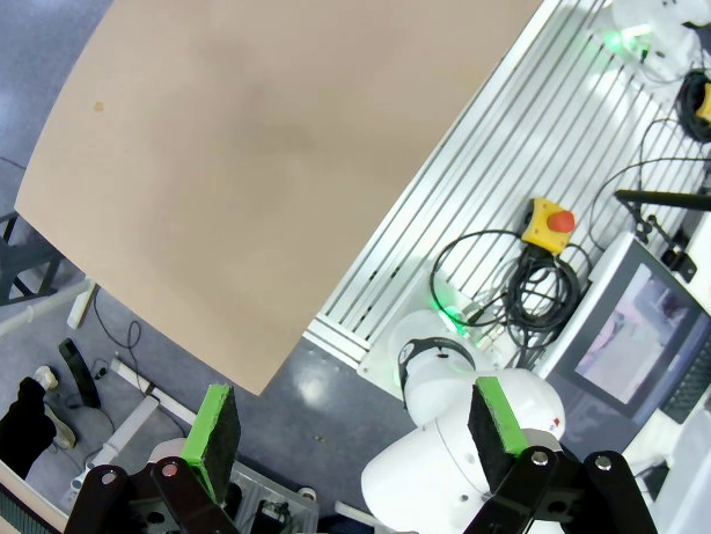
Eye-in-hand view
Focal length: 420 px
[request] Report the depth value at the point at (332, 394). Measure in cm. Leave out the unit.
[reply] 164.6
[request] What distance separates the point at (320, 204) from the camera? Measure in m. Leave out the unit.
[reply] 0.602
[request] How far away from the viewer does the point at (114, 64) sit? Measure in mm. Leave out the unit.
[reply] 559
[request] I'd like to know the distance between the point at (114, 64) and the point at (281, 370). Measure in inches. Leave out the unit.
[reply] 51.4
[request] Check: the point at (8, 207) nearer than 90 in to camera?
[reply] yes
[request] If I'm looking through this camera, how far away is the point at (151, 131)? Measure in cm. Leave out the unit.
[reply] 58.3
